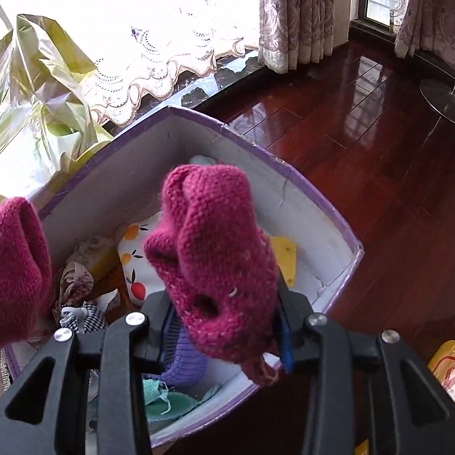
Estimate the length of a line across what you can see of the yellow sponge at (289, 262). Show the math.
Physical size ≈ 4.5 cm
Edges: (280, 236), (295, 279)
Size in the image = √((295 − 280)² + (279 − 236)²) = 46 px
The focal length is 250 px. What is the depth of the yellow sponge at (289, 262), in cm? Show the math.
Depth = focal length × physical size ÷ size in the image = 250 × 4.5 ÷ 46 = 24.5 cm
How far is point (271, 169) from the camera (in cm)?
20.7
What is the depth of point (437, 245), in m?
0.651
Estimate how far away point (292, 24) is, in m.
0.826
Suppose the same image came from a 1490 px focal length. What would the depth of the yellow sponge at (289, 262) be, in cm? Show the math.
Depth = focal length × physical size ÷ size in the image = 1490 × 4.5 ÷ 46 = 145.8 cm
